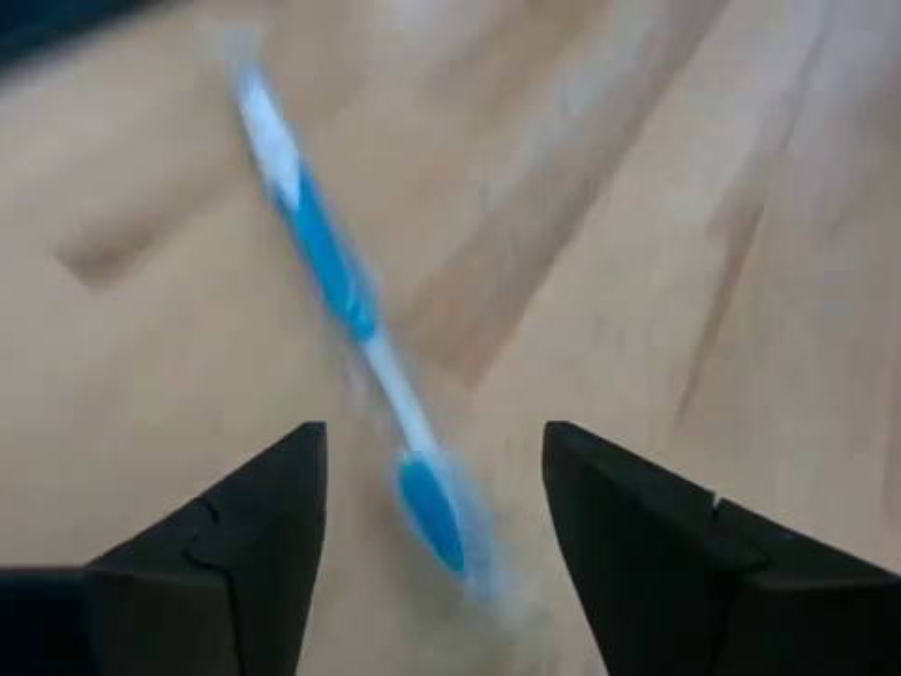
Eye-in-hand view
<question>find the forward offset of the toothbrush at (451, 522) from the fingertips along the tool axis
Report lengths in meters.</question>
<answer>0.014 meters along the approach axis.</answer>
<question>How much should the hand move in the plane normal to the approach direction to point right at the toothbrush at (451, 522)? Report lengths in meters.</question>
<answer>Shift 0.006 meters right and 0.027 meters down.</answer>
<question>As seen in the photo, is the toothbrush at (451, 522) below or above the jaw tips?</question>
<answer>In the photo, the toothbrush at (451, 522) is below the jaw tips.</answer>
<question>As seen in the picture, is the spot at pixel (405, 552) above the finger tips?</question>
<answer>No.</answer>
